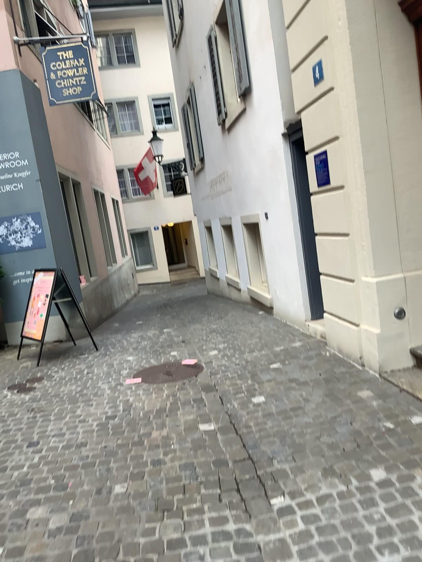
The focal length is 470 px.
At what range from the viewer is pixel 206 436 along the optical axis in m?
3.09

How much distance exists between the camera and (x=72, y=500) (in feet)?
8.25

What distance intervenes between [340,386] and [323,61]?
2.52 metres

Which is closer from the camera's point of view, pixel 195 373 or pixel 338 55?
pixel 338 55

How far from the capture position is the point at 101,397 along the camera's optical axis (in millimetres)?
4055

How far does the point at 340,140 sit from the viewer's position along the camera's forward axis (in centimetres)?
361

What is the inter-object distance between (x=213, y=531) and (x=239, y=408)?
133 cm

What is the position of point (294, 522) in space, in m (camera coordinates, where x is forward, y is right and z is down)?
(2.18, 0.39, 1.15)

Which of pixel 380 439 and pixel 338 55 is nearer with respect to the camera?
pixel 380 439

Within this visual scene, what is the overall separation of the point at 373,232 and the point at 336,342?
1.16 m

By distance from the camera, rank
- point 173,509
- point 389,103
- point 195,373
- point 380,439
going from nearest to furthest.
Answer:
1. point 173,509
2. point 380,439
3. point 389,103
4. point 195,373

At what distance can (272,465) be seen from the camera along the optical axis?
264cm

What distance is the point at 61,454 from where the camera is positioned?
304cm

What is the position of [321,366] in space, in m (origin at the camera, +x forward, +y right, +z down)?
(4.00, 0.95, 0.79)

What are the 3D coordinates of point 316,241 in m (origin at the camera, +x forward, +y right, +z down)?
(4.37, 0.99, -0.31)

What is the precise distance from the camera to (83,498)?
2.53m

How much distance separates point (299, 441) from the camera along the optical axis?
286 cm

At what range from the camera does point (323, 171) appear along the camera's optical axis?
3980 mm

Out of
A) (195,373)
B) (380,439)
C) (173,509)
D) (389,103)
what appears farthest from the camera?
(195,373)

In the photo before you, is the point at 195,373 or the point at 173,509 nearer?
the point at 173,509

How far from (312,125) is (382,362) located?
205 cm

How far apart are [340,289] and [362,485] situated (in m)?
1.89

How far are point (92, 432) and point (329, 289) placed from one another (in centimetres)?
232
